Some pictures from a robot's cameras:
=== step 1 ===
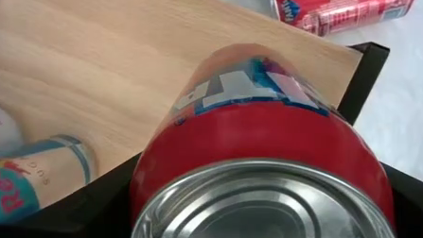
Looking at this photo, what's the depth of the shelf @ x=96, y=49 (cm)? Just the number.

21.9

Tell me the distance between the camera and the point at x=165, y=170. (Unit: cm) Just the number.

6.9

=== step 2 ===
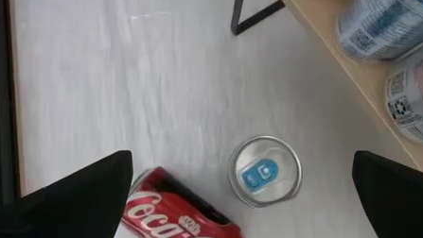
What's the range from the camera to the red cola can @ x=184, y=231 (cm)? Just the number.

26.7

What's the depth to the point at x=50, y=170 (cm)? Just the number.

34.0

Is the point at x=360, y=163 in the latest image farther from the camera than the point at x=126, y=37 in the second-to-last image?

No

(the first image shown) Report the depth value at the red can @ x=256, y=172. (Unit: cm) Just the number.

6.4

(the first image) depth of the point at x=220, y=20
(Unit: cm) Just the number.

20.1

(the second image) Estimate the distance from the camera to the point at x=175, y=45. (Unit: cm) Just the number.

37.1

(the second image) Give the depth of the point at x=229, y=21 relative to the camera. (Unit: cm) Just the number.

37.8

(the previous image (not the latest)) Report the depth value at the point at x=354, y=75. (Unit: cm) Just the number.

16.6

